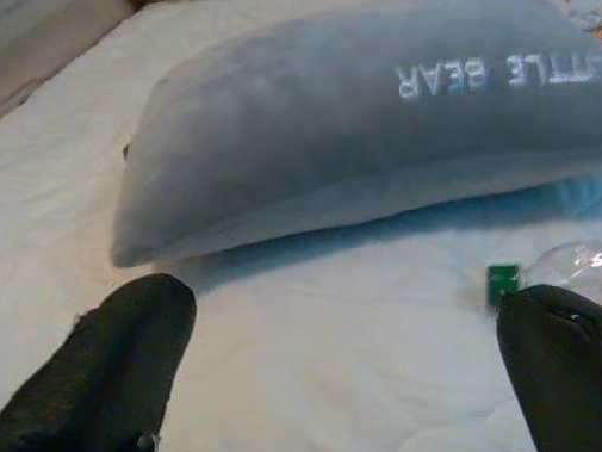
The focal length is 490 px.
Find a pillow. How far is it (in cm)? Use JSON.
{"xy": [401, 111], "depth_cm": 32.9}
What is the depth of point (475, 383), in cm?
31.4
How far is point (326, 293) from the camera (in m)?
0.38
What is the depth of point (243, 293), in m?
0.39
